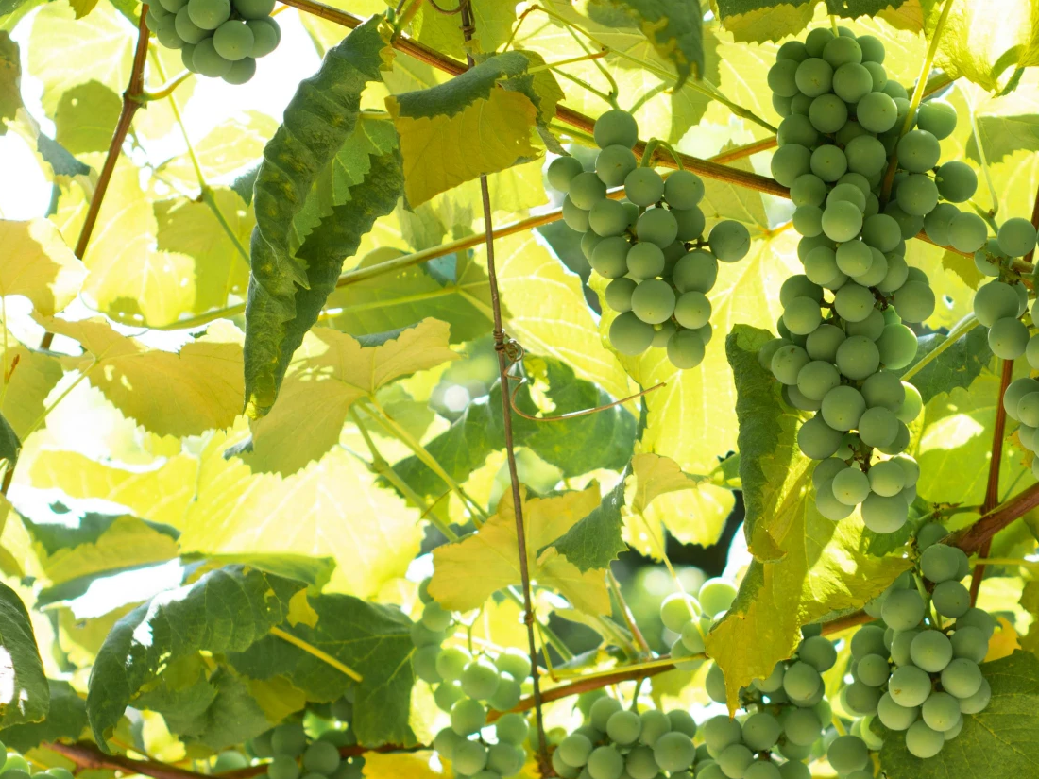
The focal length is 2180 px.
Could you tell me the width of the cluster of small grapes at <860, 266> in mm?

73

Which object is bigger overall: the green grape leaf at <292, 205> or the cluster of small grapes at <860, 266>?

cluster of small grapes

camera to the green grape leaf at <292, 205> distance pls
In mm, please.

703

